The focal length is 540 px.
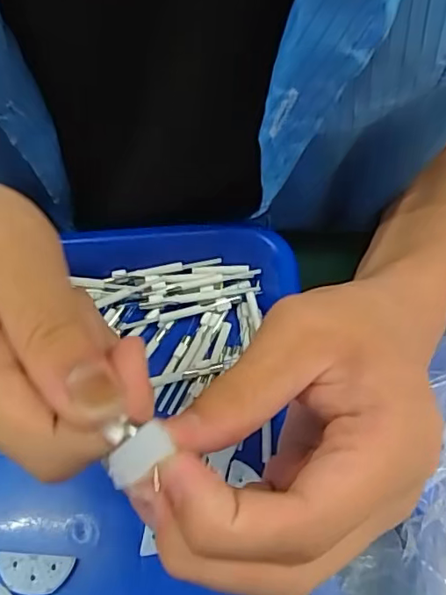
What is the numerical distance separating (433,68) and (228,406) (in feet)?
0.500

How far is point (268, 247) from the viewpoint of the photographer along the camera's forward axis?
317mm

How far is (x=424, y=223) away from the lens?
0.871ft

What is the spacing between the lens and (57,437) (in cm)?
13.6

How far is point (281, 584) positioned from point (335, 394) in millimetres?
59

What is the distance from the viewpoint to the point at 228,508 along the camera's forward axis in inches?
4.83

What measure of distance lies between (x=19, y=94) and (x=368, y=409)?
202mm

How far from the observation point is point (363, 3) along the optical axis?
18.4cm

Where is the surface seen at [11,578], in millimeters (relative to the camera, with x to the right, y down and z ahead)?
(-105, 140, 237)

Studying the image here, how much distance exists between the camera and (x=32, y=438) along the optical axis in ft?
0.446

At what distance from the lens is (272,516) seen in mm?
123

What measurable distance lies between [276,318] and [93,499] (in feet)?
0.526

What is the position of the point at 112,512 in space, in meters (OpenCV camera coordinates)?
(-0.059, 0.115, 0.265)

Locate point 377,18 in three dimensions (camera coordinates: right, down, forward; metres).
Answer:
(0.045, -0.079, 0.187)

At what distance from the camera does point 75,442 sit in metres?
0.137

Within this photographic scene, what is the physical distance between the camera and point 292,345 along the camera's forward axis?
0.165 meters
